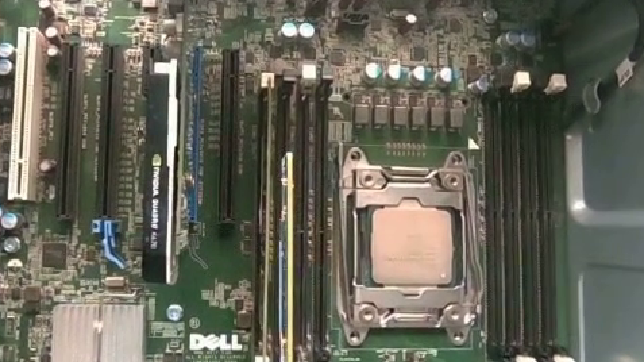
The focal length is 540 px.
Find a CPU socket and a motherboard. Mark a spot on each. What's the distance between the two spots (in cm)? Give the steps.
CPU socket: at (407, 262), depth ≈ 27.6 cm
Motherboard: at (245, 178), depth ≈ 28.1 cm
Gap across the image ≈ 9.4 cm
Depth gap = 28.1 − 27.6 = 0.5 cm
Distance = √(gap across the image² + depth gap²) = √(9.4² + 0.5²) = 9.4 cm
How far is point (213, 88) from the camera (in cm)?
28.4
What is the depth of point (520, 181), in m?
0.29
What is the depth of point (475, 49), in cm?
29.7
